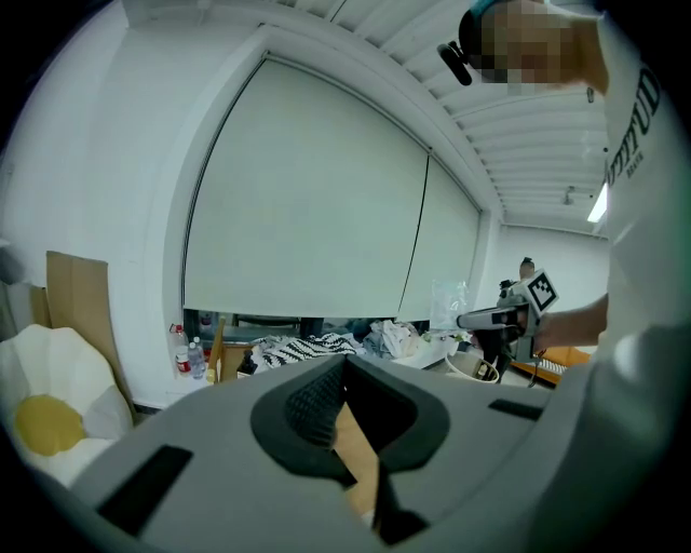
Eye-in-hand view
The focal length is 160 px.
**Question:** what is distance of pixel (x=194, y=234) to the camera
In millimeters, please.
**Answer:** 694 millimeters.

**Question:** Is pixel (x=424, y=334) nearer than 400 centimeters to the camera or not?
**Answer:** Yes.

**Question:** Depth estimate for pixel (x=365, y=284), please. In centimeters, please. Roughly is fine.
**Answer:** 133 centimeters.

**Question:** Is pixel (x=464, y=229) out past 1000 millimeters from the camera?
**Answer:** Yes.

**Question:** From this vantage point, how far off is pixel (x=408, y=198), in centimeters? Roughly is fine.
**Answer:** 139 centimeters.

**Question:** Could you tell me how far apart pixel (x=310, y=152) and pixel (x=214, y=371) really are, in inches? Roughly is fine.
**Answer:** 49 inches.

